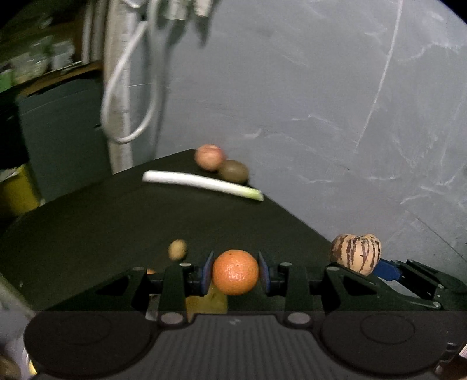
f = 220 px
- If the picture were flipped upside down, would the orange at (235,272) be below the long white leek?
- No
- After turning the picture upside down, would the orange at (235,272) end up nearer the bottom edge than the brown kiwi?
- No
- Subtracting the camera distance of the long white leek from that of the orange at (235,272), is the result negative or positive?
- Negative
